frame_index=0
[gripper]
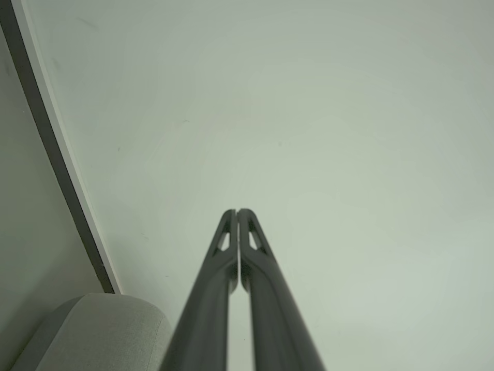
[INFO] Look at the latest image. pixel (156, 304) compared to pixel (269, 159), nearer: pixel (269, 159)
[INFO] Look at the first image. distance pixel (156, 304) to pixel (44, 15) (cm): 94.0
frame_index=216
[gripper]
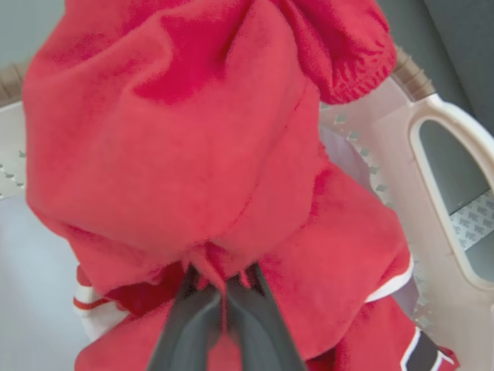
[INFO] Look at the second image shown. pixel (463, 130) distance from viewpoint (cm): 16.9
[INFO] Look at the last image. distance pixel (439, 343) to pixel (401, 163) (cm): 10.8
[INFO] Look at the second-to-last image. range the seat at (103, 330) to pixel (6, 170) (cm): 42.6
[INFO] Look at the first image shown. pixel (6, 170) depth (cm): 51.5
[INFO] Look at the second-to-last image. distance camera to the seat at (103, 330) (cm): 55.2
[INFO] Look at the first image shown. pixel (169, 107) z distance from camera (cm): 59.5
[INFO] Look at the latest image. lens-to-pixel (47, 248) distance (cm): 20.5
